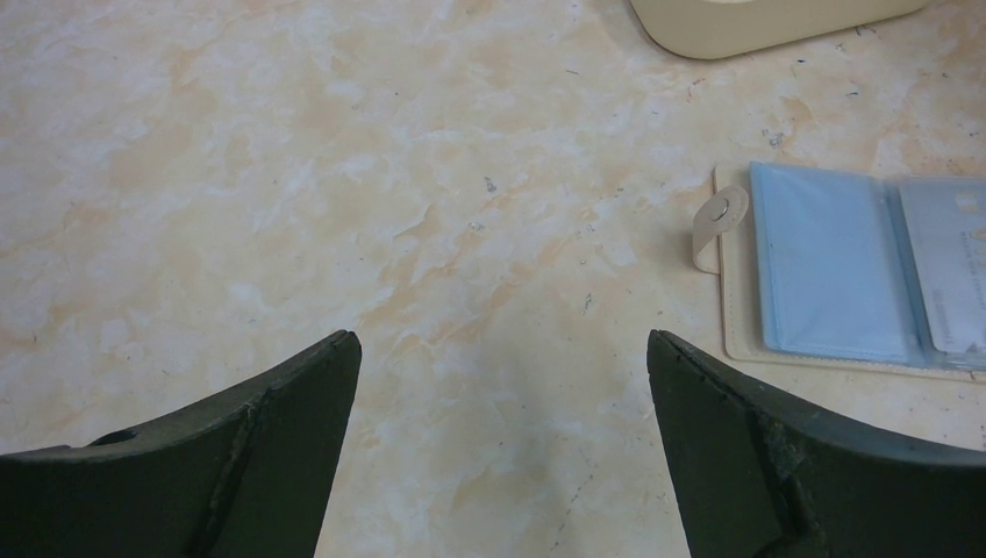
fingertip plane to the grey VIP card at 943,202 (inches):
4
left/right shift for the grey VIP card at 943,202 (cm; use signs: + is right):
21
